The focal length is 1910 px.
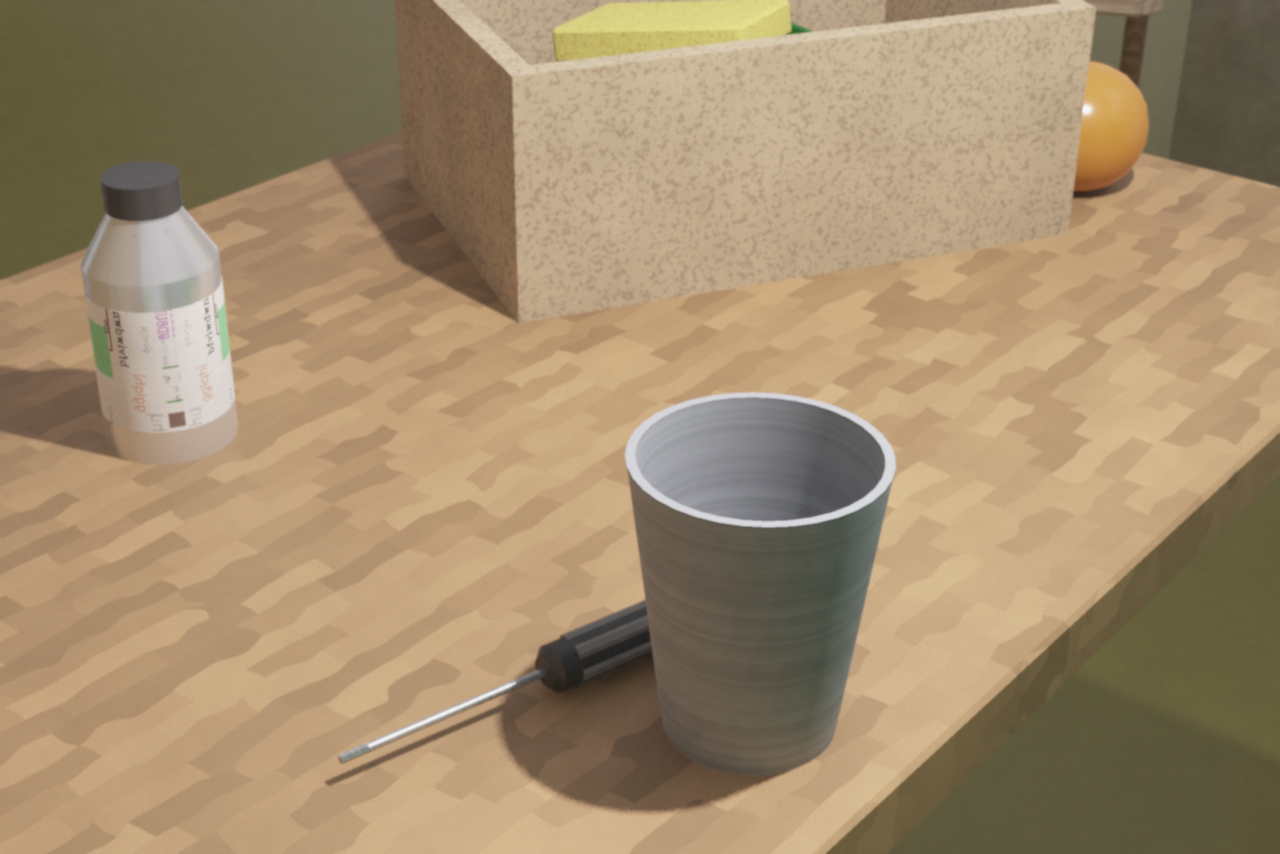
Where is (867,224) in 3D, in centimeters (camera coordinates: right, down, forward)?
(11.2, -10.0, 94.3)

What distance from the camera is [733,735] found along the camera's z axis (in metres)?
0.598

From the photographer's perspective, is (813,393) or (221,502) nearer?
(221,502)

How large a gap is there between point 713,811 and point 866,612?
12.4 centimetres

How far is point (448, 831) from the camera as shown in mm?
583

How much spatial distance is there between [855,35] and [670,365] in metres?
0.181

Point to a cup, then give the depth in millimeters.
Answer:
(755, 584), 561 millimeters

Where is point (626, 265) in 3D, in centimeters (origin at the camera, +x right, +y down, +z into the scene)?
(-0.6, -7.6, 90.2)

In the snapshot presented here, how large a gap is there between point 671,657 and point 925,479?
0.211 meters

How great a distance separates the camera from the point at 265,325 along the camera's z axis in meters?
0.891

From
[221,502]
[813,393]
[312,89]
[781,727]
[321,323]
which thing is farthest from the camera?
[312,89]

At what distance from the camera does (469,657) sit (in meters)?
0.662

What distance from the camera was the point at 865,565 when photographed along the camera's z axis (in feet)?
1.900

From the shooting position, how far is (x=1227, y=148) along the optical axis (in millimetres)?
2730

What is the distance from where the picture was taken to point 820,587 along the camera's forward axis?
56.7cm

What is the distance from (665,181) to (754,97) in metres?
0.057

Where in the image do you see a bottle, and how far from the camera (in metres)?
[157, 322], 0.747 metres

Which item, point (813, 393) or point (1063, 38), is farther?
point (1063, 38)

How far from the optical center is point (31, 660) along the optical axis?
0.659 metres
